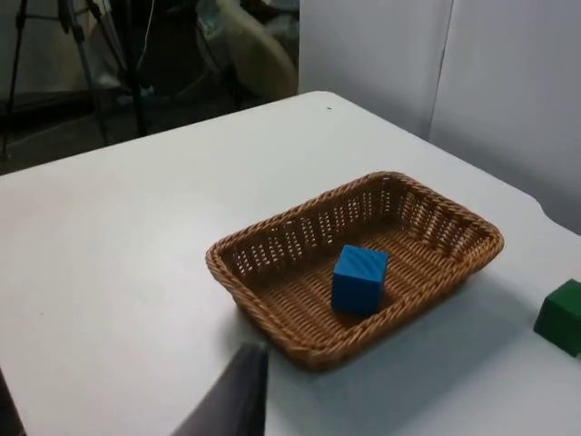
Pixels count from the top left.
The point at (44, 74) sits 2329 millimetres from the camera.
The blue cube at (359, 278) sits 559 millimetres from the camera.
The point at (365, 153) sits 905 millimetres from the camera.
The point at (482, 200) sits 803 millimetres from the camera.
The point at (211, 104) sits 2696 millimetres from the camera.
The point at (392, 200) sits 725 millimetres from the camera.
